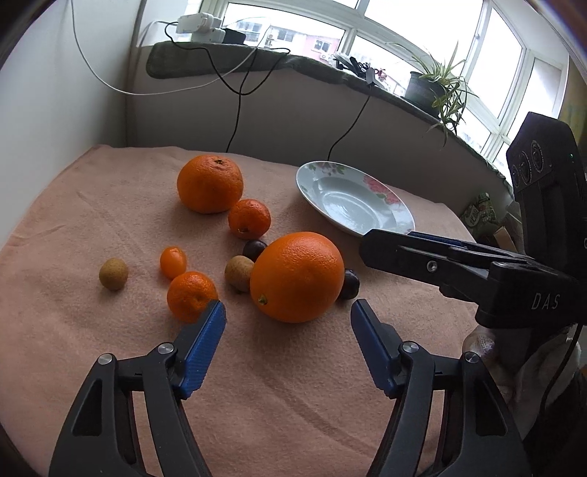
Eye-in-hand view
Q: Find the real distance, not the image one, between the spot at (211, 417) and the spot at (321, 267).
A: Best guess: 4.8 inches.
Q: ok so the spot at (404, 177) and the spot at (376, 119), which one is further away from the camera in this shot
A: It would be the spot at (404, 177).
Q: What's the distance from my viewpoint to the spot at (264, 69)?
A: Depth: 13.5 inches.
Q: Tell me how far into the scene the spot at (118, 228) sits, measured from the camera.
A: I'd say 7.1 inches.
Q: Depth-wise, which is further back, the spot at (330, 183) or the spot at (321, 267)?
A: My answer is the spot at (330, 183).
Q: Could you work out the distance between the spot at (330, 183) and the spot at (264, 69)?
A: Roughly 10.9 inches.
